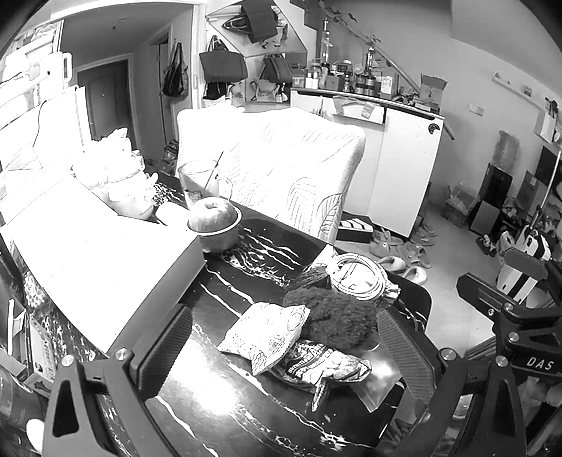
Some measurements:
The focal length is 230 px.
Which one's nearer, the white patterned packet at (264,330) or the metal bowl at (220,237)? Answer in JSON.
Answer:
{"value": "white patterned packet"}
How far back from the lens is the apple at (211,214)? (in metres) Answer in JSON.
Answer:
{"value_m": 0.333}
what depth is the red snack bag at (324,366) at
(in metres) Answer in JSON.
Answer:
{"value_m": 0.180}
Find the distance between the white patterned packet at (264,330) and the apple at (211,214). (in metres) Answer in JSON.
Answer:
{"value_m": 0.202}
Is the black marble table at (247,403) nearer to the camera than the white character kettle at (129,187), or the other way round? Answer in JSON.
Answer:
{"value": "black marble table"}
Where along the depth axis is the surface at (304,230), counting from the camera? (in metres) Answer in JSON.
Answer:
{"value_m": 0.545}
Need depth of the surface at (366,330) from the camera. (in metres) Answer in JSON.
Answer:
{"value_m": 0.191}
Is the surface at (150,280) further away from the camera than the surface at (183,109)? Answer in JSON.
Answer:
{"value": false}
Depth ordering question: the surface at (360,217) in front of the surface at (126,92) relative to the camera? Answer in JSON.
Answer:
{"value": true}
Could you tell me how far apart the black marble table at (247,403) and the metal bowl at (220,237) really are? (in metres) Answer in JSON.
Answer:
{"value_m": 0.241}
